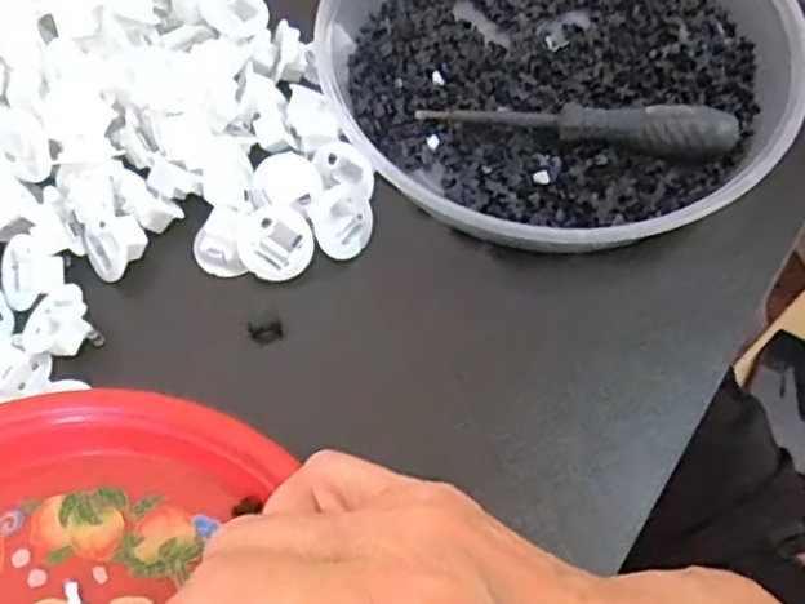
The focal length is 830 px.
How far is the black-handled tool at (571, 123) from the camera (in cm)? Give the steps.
Edge pixels: (418, 119), (737, 119)
Actual size across the line of sight ≈ 15.1 cm
Apparent size = 737 − 418 = 319 px
Distance = focal length × actual size ÷ apparent size = 830 × 15.1 ÷ 319 = 39.3 cm
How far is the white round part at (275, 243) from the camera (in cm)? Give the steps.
Edge pixels: (236, 243), (314, 243)
Actual size across the line of sight ≈ 3.6 cm
Apparent size = 314 − 236 = 78 px
Distance = focal length × actual size ÷ apparent size = 830 × 3.6 ÷ 78 = 38.3 cm
